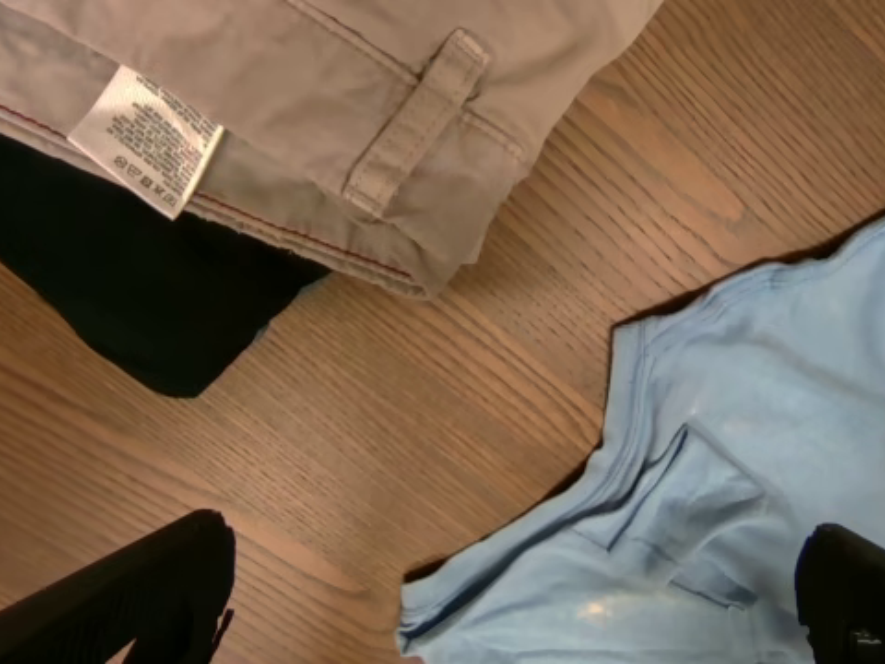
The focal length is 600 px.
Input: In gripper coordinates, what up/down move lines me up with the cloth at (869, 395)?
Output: Down by 9.6 cm
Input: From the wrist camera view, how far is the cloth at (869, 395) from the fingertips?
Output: Roughly 28.9 cm
